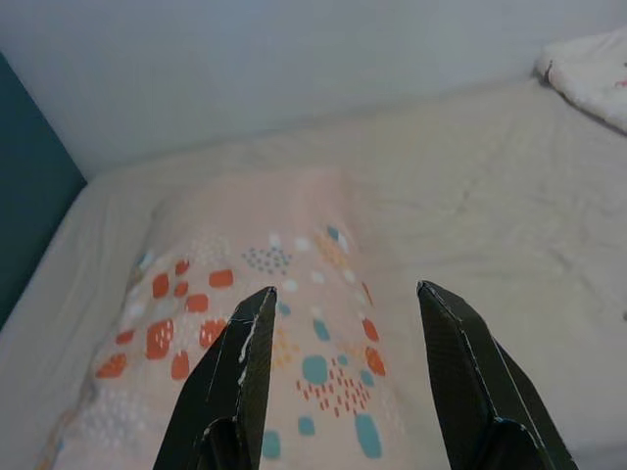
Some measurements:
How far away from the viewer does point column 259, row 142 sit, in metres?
1.02 metres, roughly.
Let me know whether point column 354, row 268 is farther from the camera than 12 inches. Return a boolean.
true
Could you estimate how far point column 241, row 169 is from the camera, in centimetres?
Close to 92 centimetres.
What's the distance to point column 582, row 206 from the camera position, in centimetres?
68 centimetres.
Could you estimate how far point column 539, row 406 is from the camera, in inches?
Looks like 3 inches.
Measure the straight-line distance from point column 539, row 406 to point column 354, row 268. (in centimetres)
Somewhere around 49 centimetres.
